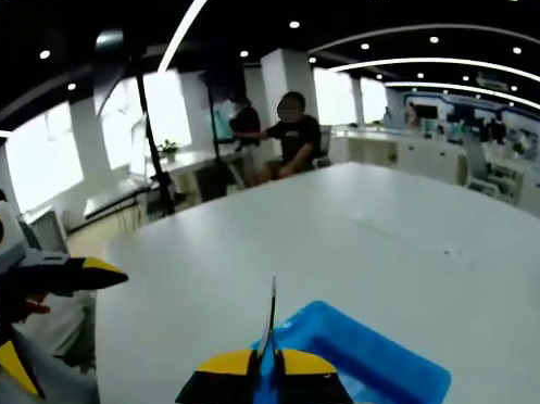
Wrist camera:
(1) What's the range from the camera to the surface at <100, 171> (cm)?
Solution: about 316.7 cm
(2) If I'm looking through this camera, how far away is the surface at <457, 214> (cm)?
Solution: about 48.6 cm
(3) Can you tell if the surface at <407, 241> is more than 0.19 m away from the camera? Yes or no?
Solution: yes
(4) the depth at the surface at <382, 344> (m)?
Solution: about 0.162 m
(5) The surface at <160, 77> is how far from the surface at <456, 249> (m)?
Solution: about 4.392 m
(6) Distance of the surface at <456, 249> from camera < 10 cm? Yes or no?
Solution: no
